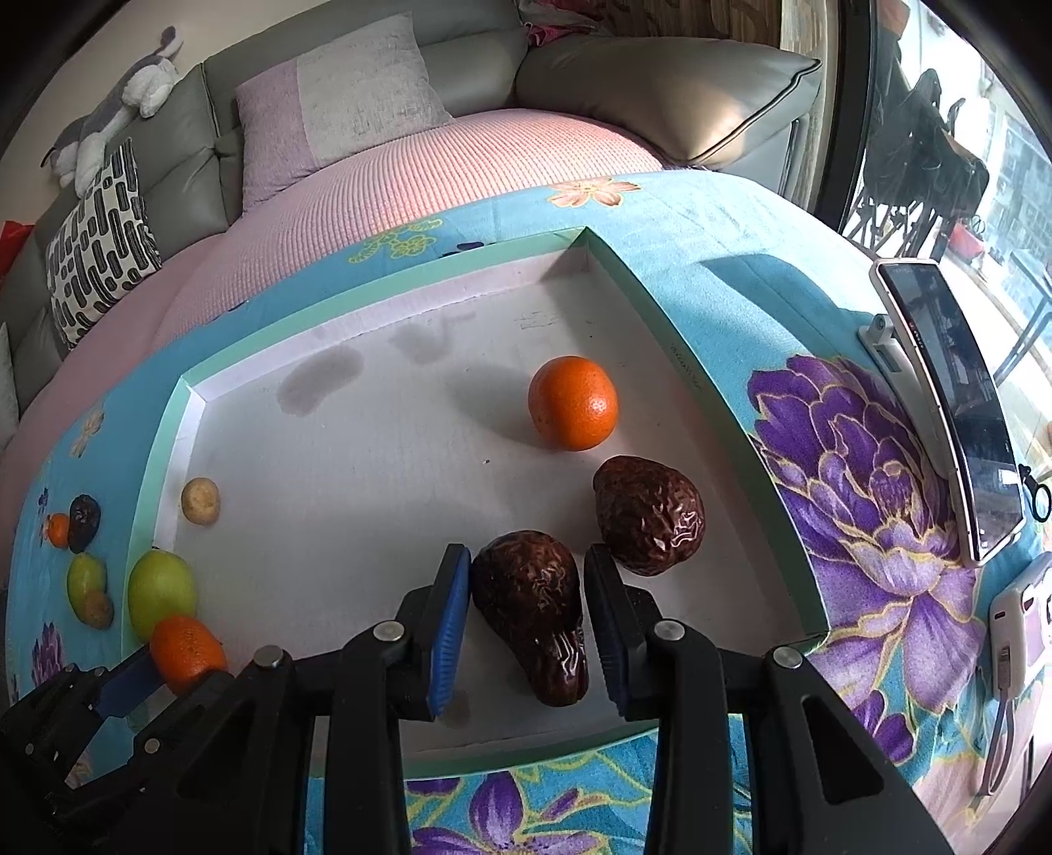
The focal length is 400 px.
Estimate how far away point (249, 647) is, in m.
0.131
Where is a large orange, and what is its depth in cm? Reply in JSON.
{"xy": [571, 393], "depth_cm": 13.7}
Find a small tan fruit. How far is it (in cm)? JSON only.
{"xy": [198, 494], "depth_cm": 15.6}
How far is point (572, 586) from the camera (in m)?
0.109
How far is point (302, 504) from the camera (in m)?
0.166
